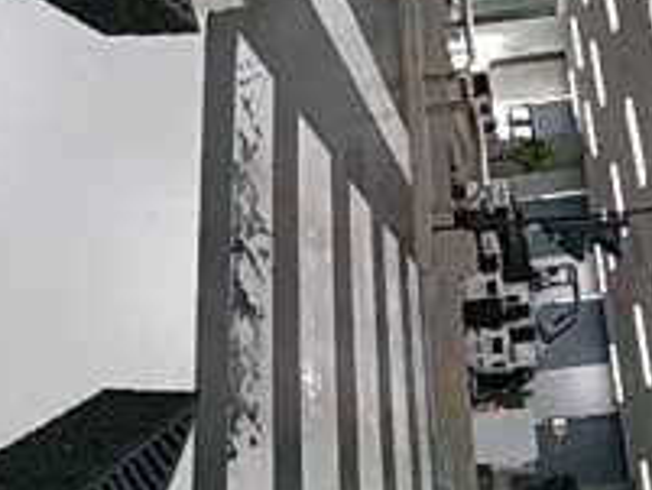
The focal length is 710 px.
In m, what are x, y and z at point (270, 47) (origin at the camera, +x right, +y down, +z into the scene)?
(-0.241, -0.906, 3.262)

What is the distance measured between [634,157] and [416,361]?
4861mm

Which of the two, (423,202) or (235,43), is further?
(423,202)

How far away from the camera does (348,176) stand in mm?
4445

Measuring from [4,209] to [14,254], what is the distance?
0.028 meters

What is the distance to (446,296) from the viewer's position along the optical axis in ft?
25.261

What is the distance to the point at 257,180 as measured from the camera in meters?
2.941

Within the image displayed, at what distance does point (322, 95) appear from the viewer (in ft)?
13.219

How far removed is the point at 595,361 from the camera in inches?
495.76

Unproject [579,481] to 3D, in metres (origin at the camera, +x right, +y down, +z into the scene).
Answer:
(4.570, 4.303, 12.365)

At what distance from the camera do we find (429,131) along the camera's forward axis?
751.0 centimetres

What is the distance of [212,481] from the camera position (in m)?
2.317

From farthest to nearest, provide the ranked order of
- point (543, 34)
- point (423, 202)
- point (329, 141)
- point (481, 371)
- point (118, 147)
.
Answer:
1. point (543, 34)
2. point (481, 371)
3. point (423, 202)
4. point (329, 141)
5. point (118, 147)

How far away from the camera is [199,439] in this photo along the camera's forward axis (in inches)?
89.33

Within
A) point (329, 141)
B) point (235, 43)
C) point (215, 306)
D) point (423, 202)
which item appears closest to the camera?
point (215, 306)

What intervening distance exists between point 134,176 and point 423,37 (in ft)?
24.907

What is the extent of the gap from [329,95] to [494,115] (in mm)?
8243

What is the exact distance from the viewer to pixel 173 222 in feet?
2.133

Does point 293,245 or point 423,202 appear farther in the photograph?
point 423,202

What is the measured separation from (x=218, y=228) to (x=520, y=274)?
8.097 meters

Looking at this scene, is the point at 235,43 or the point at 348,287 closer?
the point at 235,43

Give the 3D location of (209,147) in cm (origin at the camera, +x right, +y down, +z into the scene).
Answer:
(-39.4, -34.3, 254.7)

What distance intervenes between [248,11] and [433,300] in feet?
15.004
